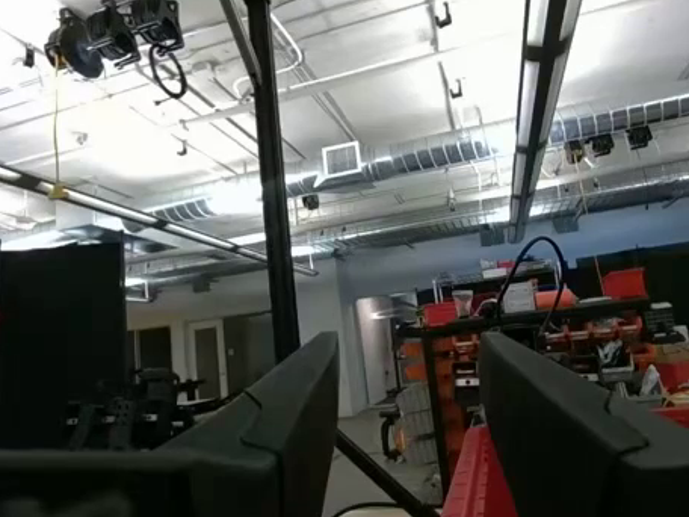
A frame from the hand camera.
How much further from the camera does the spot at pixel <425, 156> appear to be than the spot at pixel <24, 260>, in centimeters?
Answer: By about 202 cm.
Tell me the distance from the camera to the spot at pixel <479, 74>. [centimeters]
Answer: I'd estimate 345 cm.
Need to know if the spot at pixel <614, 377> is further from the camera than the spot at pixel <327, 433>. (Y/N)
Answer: Y
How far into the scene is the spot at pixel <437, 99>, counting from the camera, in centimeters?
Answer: Depth: 371 cm.
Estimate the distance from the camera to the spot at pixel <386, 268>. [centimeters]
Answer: The spot at pixel <386, 268> sits about 570 cm away.
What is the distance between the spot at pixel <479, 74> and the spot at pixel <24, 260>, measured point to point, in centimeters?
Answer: 298 cm
